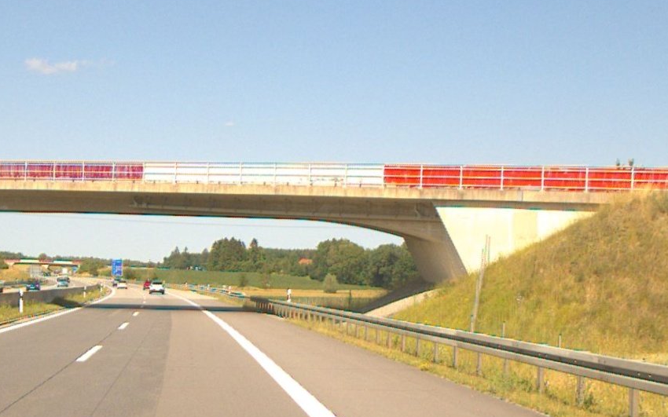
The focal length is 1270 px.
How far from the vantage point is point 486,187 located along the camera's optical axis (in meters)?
58.9

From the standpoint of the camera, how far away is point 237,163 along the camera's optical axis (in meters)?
64.9

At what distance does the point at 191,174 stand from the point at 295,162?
236 inches

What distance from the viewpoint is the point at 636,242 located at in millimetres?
51413

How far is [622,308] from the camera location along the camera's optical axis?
47.3 metres

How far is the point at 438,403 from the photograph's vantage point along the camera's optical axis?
16762 millimetres

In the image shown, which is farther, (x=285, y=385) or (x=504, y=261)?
(x=504, y=261)

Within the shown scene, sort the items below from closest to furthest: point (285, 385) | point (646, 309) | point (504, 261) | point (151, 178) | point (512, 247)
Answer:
point (285, 385) → point (646, 309) → point (504, 261) → point (512, 247) → point (151, 178)

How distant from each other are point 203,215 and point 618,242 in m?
28.7

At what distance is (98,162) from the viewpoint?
2687 inches

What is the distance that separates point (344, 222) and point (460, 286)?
1683cm

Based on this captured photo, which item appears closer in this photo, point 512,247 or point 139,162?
point 512,247

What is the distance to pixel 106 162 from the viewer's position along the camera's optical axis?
6820cm

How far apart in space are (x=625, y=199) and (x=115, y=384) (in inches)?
1526

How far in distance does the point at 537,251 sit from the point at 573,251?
162 centimetres

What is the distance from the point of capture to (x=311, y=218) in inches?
2766

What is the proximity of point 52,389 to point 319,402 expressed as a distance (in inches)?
158

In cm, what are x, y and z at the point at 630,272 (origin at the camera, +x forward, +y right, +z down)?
(4967, 1127, 238)

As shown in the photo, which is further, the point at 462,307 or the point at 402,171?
the point at 402,171

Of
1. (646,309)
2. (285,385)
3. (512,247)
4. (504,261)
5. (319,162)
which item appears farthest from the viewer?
(319,162)

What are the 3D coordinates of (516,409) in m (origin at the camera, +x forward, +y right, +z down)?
(16.17, 2.30, 2.42)

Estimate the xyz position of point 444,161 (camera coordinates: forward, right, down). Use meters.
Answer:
(59.36, 5.03, -2.04)

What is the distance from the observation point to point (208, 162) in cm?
6533
